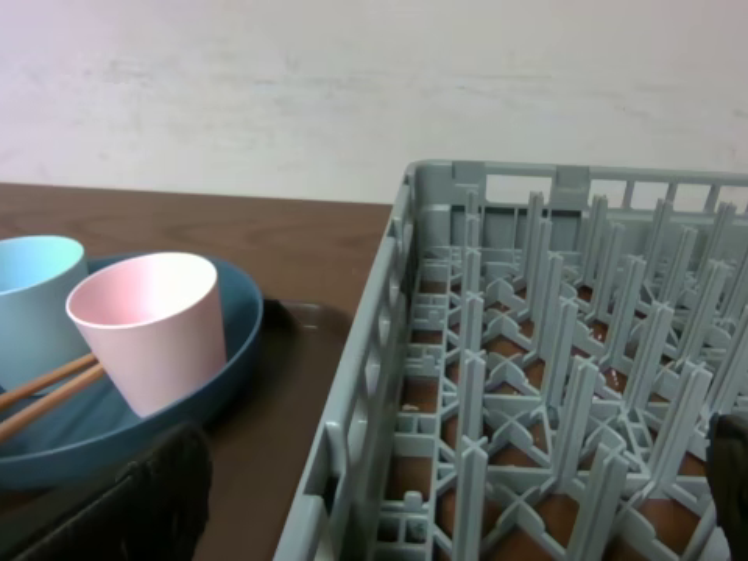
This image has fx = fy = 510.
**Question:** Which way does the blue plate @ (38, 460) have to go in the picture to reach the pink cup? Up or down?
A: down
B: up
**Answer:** B

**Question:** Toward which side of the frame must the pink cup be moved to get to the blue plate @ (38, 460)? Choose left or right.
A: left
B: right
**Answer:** A

